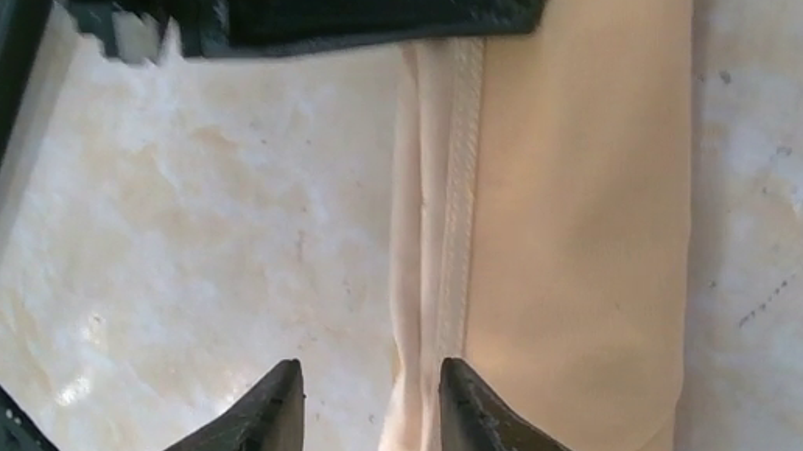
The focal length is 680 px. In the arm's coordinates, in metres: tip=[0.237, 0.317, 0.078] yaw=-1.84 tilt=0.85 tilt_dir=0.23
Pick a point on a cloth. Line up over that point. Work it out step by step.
Cloth: pixel (542, 154)
Spot straight below the gripper: (445, 335)
Error right in the picture ≈ 0.025 m
Error up in the picture ≈ 0.049 m
Picture right, in the arm's axes = (cos(yaw), sin(yaw)) = (cos(-1.84), sin(-1.84)) = (-0.266, -0.964)
Picture up, in the arm's axes = (-sin(yaw), cos(yaw)) = (0.964, -0.266)
Move = error right × picture right + error up × picture up = 0.025 × (-0.266, -0.964) + 0.049 × (0.964, -0.266) = (0.041, -0.037) m
New position = tip + move = (0.237, 0.317) + (0.041, -0.037) = (0.278, 0.280) m
Length of the move = √(0.041² + (-0.037)²) = 0.055 m
Lined up already (within 0.02 m)? 0.055 ≥ 0.02, so no
